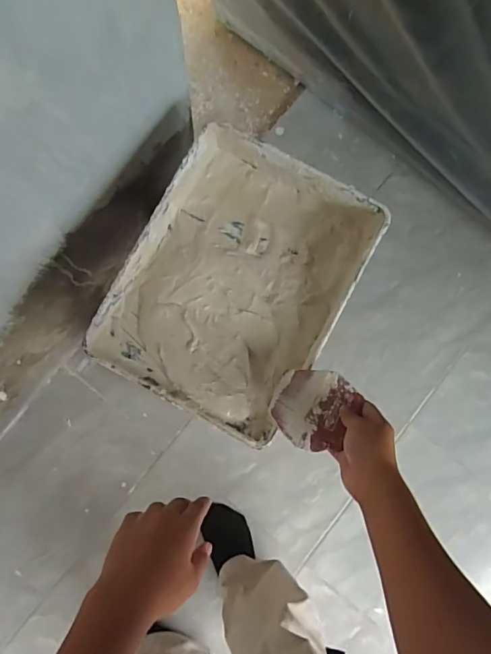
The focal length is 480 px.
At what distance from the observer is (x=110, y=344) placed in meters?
0.630

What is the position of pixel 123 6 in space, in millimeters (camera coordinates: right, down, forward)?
(-117, -308, 462)

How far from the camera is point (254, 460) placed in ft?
3.546

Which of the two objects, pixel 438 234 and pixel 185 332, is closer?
pixel 185 332

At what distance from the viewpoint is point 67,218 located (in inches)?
25.93

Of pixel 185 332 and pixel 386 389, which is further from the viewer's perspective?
pixel 386 389

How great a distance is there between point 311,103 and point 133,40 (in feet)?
2.409

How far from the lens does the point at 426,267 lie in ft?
3.693

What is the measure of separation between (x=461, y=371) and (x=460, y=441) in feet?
0.527

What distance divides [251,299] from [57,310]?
1.313ft

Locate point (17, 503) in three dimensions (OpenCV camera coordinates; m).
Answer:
(-0.504, 0.391, 1.063)

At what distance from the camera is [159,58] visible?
57.3cm

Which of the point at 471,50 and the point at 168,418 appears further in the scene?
the point at 168,418

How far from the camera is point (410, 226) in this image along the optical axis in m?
1.125

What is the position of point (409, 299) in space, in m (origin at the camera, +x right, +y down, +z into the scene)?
(0.378, -0.064, 1.109)

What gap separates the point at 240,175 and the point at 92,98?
0.759ft

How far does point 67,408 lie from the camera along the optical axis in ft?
3.557

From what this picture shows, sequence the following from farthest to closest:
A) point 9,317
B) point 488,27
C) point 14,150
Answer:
point 9,317 > point 488,27 > point 14,150

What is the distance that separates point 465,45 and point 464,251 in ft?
1.834

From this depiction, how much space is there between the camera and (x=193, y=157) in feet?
2.074

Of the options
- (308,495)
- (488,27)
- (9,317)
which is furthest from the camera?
(308,495)

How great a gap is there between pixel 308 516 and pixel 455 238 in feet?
2.396

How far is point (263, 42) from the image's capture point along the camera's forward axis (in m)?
1.102
